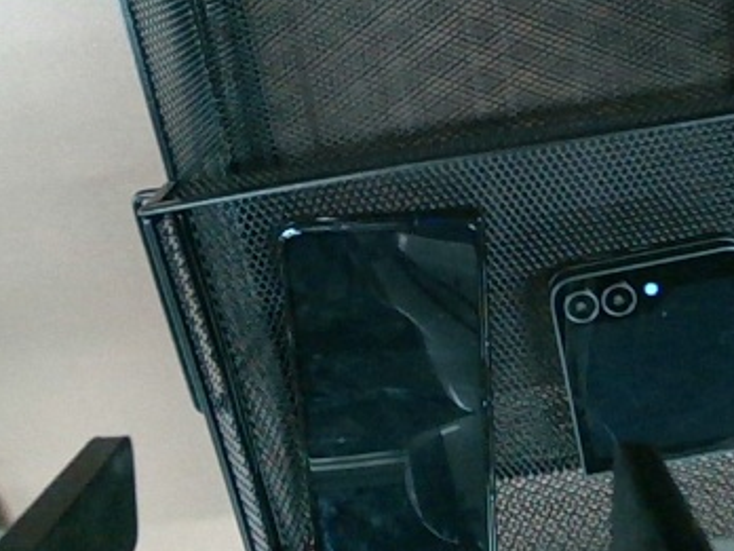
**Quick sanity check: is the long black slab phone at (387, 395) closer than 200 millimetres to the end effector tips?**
yep

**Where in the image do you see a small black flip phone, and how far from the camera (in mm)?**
(665, 353), 289 millimetres

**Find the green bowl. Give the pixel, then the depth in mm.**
The camera can't see the green bowl from here.

